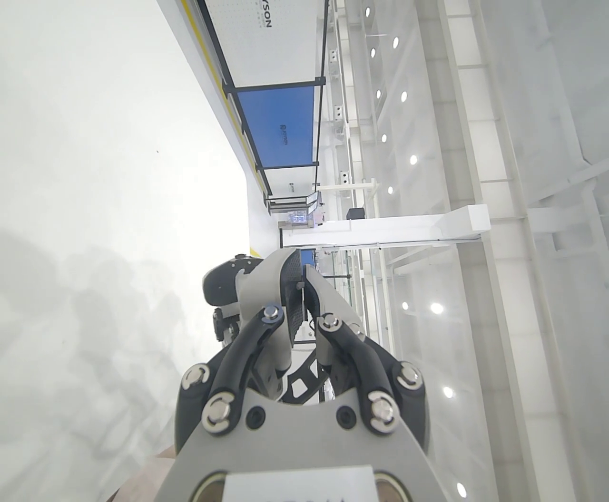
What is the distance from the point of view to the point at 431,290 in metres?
4.081

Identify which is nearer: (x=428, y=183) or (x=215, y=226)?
(x=215, y=226)

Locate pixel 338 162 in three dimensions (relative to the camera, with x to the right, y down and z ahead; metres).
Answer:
(0.886, -2.490, 5.186)

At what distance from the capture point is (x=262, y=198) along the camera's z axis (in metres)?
3.512

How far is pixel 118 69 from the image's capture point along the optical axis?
0.705 ft

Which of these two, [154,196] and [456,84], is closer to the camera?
[154,196]

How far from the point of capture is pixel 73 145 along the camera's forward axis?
0.170 m

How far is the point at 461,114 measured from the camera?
3.158 metres

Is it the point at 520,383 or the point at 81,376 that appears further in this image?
the point at 520,383

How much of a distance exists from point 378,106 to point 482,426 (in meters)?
6.365

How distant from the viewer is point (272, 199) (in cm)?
383.5

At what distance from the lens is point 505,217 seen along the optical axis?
2934mm

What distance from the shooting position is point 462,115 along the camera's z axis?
3.138 metres

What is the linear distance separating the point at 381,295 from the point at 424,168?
293.7 centimetres

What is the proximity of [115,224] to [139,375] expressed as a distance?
157mm

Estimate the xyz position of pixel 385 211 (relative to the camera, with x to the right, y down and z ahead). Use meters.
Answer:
(1.980, -1.251, 5.038)

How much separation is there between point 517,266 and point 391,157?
129.65 inches

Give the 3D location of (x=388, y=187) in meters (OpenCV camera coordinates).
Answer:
(2.017, -1.798, 4.935)

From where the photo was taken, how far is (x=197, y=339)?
0.346m

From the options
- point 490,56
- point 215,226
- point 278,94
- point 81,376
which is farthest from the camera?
point 490,56

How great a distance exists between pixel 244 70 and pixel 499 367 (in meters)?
4.633

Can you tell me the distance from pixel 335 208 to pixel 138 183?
5236mm

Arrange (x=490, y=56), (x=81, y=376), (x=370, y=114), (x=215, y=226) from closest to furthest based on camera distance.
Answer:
(x=81, y=376) < (x=215, y=226) < (x=490, y=56) < (x=370, y=114)
